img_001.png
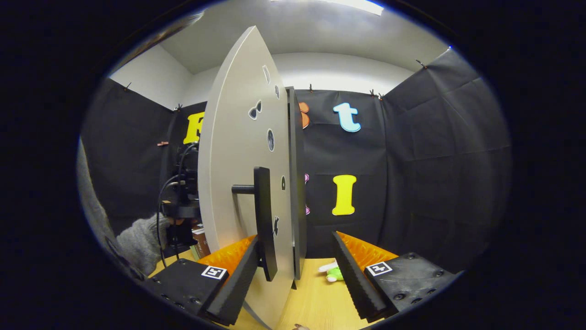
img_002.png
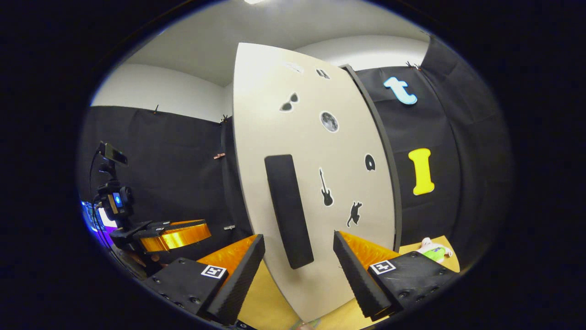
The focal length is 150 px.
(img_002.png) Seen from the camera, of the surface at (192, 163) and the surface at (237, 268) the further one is the surface at (192, 163).
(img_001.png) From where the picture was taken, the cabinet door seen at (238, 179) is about 14.0 cm away.
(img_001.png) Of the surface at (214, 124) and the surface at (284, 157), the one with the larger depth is the surface at (284, 157).
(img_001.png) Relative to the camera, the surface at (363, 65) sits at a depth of 107.3 cm.
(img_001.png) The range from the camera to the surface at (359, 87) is 101.0 cm.
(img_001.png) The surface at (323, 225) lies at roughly 88.2 cm from the camera.
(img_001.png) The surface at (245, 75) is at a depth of 14.8 cm.
